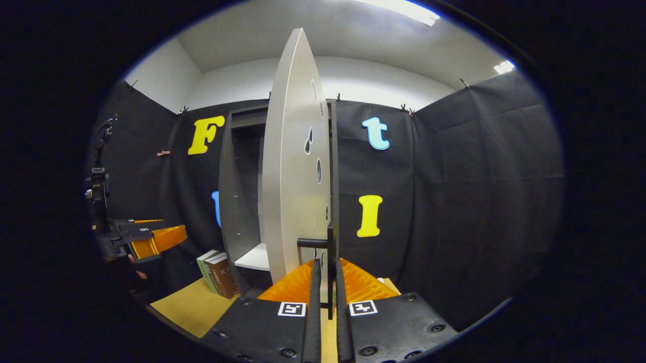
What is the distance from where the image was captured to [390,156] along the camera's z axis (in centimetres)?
87.7

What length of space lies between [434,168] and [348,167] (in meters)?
0.52

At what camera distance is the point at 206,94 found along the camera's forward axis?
0.76 meters

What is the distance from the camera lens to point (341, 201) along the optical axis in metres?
0.84

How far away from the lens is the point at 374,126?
0.86 metres

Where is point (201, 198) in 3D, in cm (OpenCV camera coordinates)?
(-69.3, 8.8, 72.8)

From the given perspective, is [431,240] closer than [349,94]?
Yes

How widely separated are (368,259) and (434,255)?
417mm

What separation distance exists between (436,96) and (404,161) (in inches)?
46.02

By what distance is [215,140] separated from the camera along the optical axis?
776 mm

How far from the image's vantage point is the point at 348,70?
107.8 centimetres

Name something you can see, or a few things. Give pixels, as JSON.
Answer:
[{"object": "dark door handle", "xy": [328, 262]}]

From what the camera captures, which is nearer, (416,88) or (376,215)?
(376,215)

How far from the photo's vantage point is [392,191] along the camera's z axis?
87.4 centimetres

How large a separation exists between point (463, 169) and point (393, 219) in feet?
1.71

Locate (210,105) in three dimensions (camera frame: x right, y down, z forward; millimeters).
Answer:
(-780, -623, 784)

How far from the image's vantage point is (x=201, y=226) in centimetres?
71.5

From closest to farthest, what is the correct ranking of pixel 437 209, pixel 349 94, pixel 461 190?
pixel 461 190
pixel 437 209
pixel 349 94
